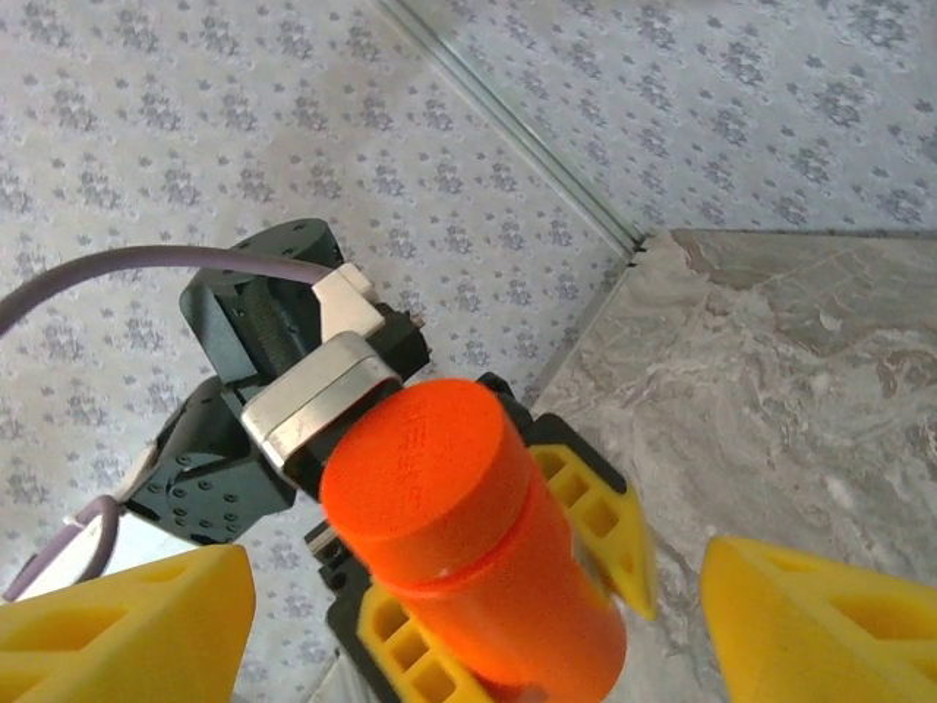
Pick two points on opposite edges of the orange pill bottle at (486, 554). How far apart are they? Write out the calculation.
True size ≈ 4.6 cm
Edges: (404, 605), (559, 509)
Apparent size = √((559 - 404)² + (605 - 509)²) = 182 px
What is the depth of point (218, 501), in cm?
28.0
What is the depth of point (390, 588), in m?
0.14
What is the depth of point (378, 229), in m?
0.79
